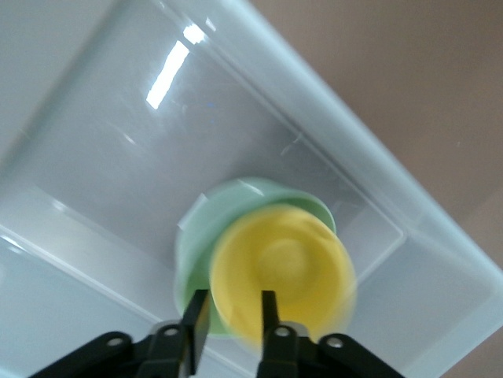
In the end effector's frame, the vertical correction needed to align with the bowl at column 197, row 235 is 34 millimeters up.
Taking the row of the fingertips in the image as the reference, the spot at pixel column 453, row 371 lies below it.
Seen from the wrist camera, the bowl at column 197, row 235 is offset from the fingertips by 24 millimeters left.
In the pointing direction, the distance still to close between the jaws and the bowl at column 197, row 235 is 24 millimeters.
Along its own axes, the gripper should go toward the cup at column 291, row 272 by 32 millimeters right and 14 millimeters up.
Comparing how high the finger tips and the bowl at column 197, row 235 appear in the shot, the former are lower.
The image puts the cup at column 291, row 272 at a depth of 181 millimeters.
